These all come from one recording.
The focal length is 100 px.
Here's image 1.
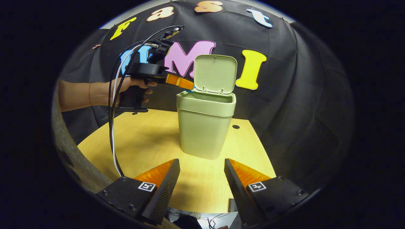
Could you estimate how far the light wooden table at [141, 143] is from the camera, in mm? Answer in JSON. {"value_mm": 436}
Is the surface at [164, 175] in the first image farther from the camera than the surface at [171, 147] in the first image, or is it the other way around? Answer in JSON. {"value": "surface at [171, 147] in the first image"}
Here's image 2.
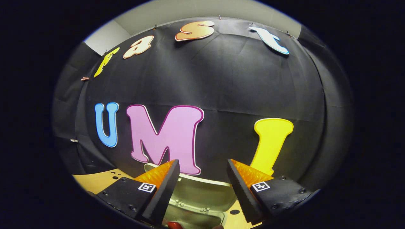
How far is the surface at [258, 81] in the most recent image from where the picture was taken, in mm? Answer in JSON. {"value_mm": 279}
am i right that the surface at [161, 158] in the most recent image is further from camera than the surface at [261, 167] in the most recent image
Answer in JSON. {"value": true}
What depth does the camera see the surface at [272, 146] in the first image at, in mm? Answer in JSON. {"value_mm": 654}
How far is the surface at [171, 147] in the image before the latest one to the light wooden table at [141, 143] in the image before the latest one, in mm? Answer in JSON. {"value_mm": 167}
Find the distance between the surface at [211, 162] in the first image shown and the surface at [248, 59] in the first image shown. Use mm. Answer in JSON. {"value_mm": 657}
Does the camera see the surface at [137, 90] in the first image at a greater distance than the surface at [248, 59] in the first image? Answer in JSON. {"value": false}
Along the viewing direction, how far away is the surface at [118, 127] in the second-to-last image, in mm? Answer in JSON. {"value_mm": 515}
